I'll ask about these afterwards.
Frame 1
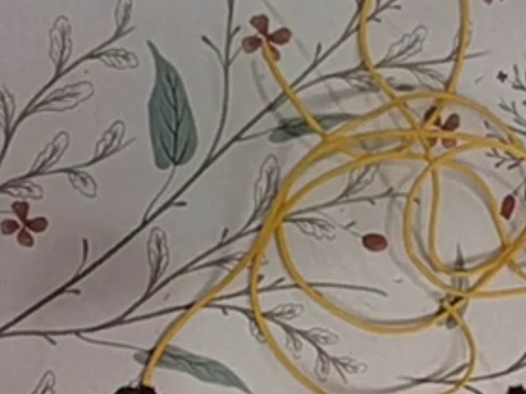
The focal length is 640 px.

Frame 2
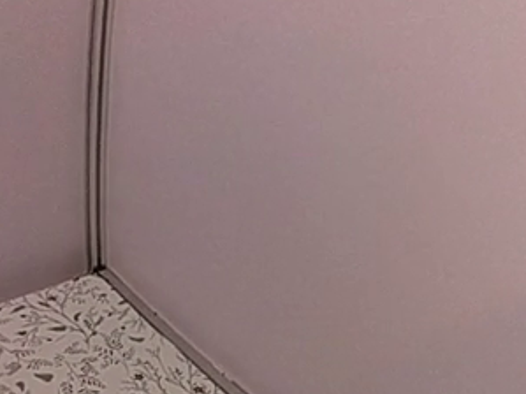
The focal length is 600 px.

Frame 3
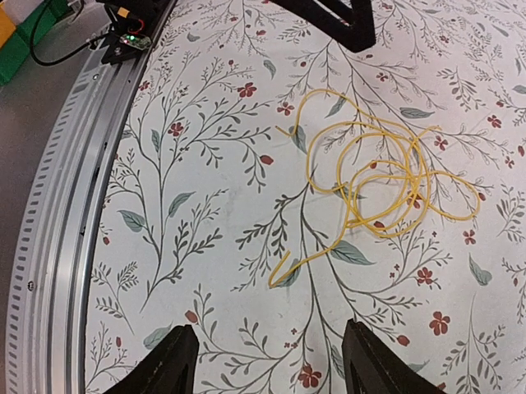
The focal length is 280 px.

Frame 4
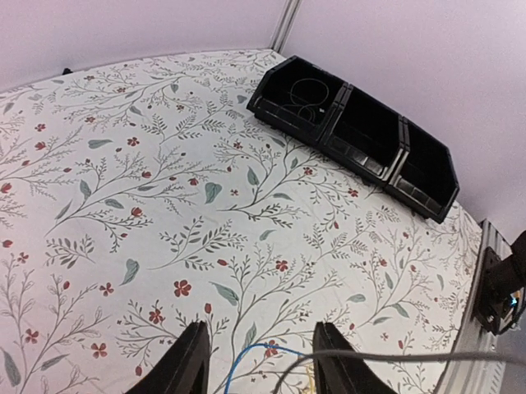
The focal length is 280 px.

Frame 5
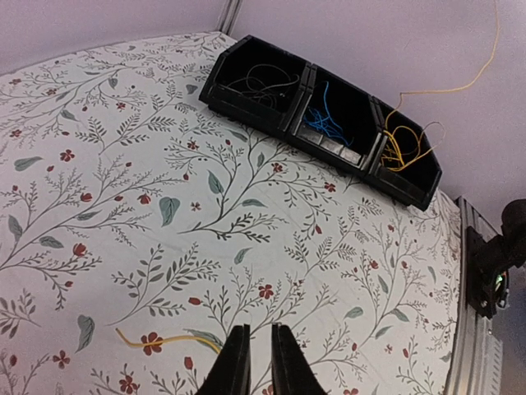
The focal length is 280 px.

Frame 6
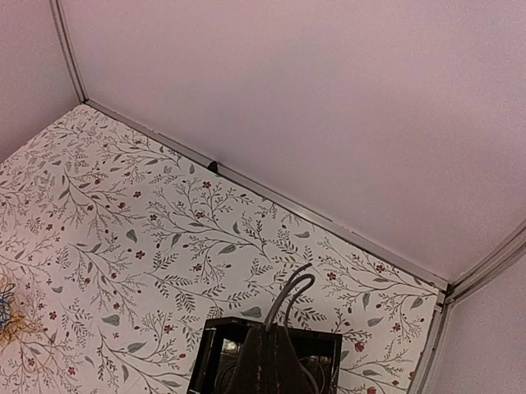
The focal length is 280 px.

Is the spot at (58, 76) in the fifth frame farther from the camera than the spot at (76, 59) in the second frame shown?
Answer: No.
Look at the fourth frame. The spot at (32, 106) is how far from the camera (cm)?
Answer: About 30.9 centimeters.
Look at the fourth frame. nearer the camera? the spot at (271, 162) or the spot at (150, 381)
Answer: The spot at (150, 381).
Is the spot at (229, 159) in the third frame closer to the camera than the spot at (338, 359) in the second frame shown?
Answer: Yes.
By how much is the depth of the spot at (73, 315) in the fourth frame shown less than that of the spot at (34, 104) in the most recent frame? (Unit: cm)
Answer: 46.8 centimeters.
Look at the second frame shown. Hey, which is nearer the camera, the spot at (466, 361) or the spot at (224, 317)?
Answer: The spot at (466, 361).
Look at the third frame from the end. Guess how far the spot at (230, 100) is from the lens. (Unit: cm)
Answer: About 45.8 centimeters.
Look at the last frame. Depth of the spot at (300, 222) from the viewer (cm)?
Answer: About 51.2 centimeters.
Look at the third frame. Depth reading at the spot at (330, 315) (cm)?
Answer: About 17.0 centimeters.
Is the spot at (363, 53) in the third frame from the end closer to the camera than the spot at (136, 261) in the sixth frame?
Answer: No.
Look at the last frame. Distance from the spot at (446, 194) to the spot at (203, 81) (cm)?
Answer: About 44.4 centimeters.
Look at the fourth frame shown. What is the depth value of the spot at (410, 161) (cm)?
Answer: About 51.2 centimeters.
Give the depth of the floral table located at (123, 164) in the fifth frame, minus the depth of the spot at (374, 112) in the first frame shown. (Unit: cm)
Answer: 6.9 centimeters.
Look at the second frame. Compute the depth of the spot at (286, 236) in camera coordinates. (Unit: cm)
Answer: About 72.4 centimeters.
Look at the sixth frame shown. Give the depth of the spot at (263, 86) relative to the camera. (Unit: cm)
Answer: About 41.6 centimeters.
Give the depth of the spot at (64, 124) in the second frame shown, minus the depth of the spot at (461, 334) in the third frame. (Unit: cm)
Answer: 86.7 centimeters.
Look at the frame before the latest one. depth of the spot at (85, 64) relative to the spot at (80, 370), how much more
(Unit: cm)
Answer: About 21.0 centimeters.
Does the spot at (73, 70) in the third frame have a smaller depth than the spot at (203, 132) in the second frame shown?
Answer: Yes.
